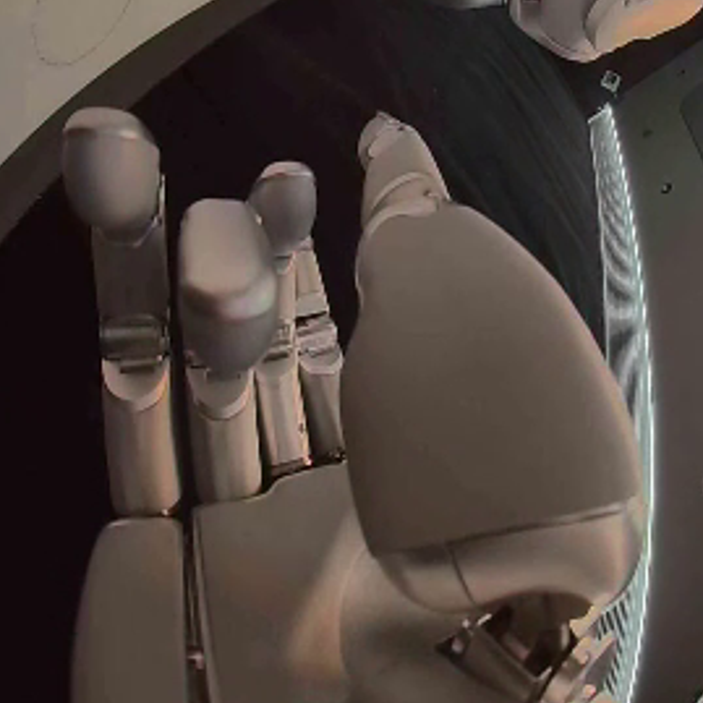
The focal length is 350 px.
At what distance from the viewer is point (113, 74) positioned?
0.572ft

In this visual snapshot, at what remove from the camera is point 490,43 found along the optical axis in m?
1.30

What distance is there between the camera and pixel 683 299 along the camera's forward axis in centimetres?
105.1

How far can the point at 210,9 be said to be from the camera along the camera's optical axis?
8.48 inches

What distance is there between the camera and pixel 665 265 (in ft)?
3.82

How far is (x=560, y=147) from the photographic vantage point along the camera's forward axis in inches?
58.72

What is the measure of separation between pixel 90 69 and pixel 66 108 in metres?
0.03

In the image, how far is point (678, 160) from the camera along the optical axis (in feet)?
3.93

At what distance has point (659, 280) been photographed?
117.4 centimetres

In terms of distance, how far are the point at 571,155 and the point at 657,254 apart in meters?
0.67

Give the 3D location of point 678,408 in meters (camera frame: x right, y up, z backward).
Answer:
(1.181, -0.242, -0.963)

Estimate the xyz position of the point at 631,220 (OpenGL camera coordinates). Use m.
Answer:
(1.448, 0.471, -1.403)

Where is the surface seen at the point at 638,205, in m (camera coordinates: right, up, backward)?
(1.503, 0.536, -1.379)

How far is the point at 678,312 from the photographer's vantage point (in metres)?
1.06
